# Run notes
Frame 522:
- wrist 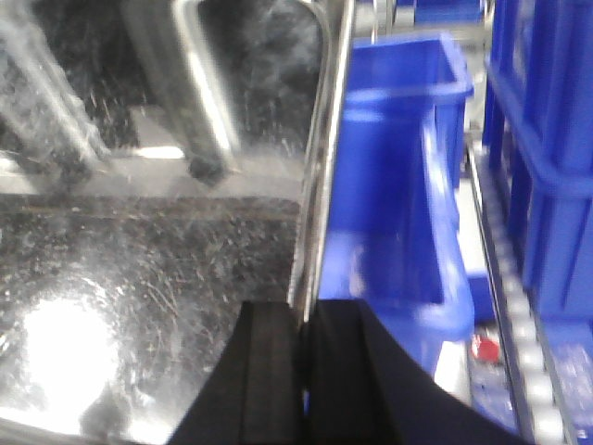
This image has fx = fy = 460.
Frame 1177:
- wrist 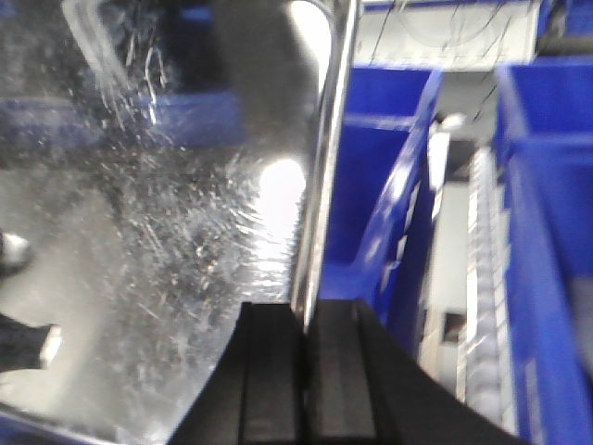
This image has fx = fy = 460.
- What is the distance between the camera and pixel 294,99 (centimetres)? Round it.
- 17 cm or so.
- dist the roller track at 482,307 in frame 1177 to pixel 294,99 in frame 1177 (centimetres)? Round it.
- It's about 45 cm.
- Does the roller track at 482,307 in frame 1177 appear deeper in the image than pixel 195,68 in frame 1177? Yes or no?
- Yes
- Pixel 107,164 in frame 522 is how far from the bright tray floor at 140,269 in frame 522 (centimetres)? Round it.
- Close to 7 cm.
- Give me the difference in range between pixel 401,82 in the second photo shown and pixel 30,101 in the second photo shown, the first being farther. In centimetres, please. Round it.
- The gap is 61 cm.
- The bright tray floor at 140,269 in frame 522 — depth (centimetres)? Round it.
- Around 21 cm.
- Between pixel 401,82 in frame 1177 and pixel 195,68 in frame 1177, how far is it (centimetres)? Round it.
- Around 69 cm.
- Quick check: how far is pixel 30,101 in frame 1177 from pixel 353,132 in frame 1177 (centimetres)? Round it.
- I get 48 cm.
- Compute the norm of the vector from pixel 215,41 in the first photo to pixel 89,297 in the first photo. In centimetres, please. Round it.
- Best guess: 13 cm.
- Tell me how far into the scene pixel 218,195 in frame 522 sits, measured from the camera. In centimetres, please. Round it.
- The camera is 22 cm from pixel 218,195 in frame 522.
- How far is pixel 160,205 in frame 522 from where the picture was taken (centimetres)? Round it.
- I'd estimate 23 cm.
